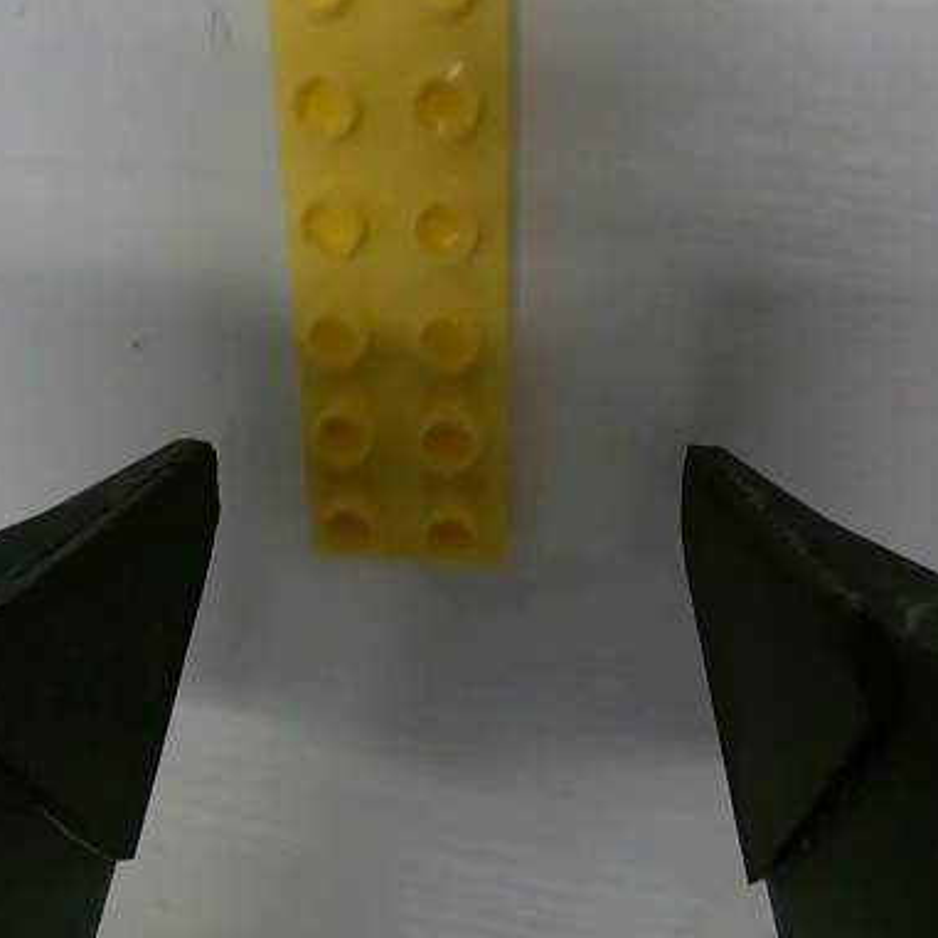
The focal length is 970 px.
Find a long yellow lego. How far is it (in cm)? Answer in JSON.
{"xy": [392, 237], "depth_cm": 13.6}
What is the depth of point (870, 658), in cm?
7.5
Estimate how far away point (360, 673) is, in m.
0.176
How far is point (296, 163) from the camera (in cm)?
13.3
